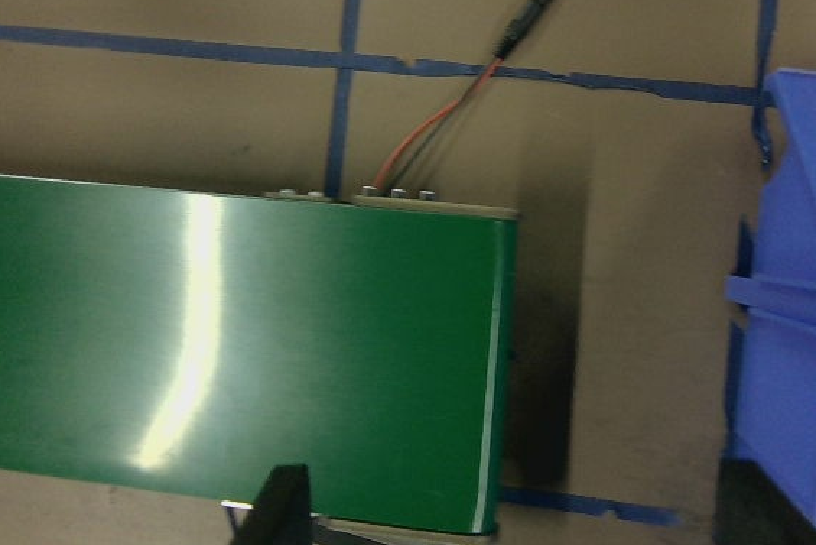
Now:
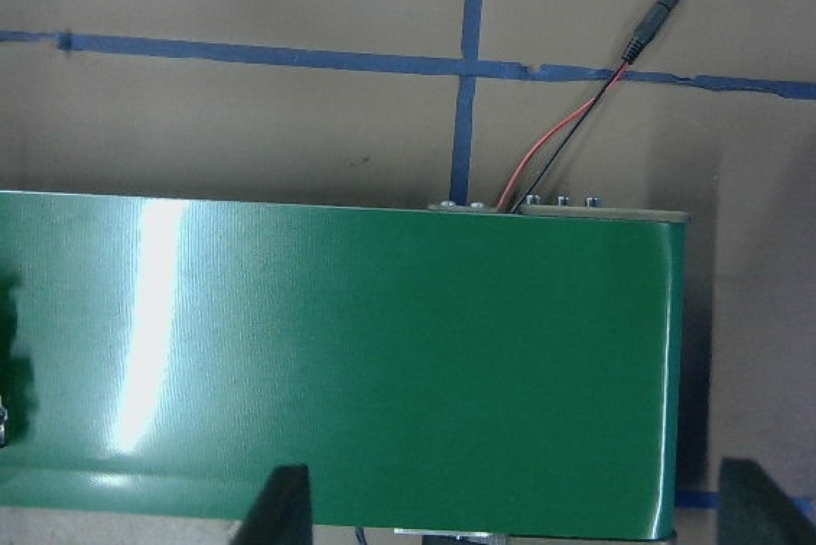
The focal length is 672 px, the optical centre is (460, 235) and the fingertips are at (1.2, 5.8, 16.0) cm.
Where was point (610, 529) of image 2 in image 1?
[435, 521]
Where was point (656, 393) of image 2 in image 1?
[482, 391]
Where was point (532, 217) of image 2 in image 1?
[363, 208]
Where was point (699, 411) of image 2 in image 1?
[562, 412]
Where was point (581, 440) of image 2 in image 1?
[407, 431]
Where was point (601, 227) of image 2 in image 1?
[429, 221]
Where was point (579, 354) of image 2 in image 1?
[406, 347]
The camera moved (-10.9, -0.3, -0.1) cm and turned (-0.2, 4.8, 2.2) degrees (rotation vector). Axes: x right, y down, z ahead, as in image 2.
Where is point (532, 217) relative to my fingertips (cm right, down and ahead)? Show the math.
In image 1: (363, 208)
Lens distortion: small
Without the rotation = (363, 208) rotated by (0.2, -4.8, -2.2) degrees = (304, 210)
Disparity in x = 304 - 532 = -228 px
Pixels from centre = 304 - 460 = -156 px
Depth = (focal length * move right - pixels from centre * move ahead) / disparity = (672 * (-10.9) - (-156) * (-0.1)) / (-228) = (-7324.8 - 15.6) / (-228) = -7340.4 / (-228) = 32.2 cm
Right of the camera = (x - centre x) * depth / focal length = (532 - 460) * 32.2 / 672 = 3.5 cm
Down from the camera = (y - centre y) * depth / focal length = (217 - 235) * 32.2 / 672 = -0.9 cm
From the fingertips = (right, down, depth) - fingertips = (3.5, -0.9, 32.2) - (1.2, 5.8, 16.0) = (2.3, -6.7, 16.2) cm
Would closing now pinch that exact spot? no
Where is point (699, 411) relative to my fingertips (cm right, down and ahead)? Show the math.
In image 1: (562, 412)
Lens distortion: small
Without the rotation = (562, 412) rotated by (0.2, -4.8, -2.2) degrees = (512, 405)
Disparity in x = 512 - 699 = -187 px
Pixels from centre = 512 - 460 = 52 px
Depth = (focal length * move right - pixels from centre * move ahead) / disparity = (672 * (-10.9) - 52 * (-0.1)) / (-187) = (-7324.8 - (-5.2)) / (-187) = -7319.6 / (-187) = 39.1 cm
Right of the camera = (x - centre x) * depth / focal length = (699 - 460) * 39.1 / 672 = 13.9 cm
Down from the camera = (y - centre y) * depth / focal length = (411 - 235) * 39.1 / 672 = 10.2 cm
From the fingertips = (right, down, depth) - fingertips = (13.9, 10.2, 39.1) - (1.2, 5.8, 16.0) = (12.7, 4.4, 23.1) cm
Would closing now pinch that exact spot? no
